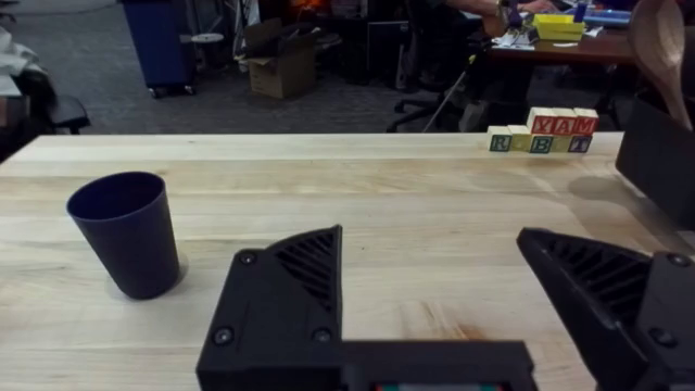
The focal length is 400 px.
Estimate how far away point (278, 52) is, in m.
2.369
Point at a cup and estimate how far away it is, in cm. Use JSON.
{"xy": [124, 235], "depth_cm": 31.6}
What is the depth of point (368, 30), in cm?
253.0
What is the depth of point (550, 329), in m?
0.330
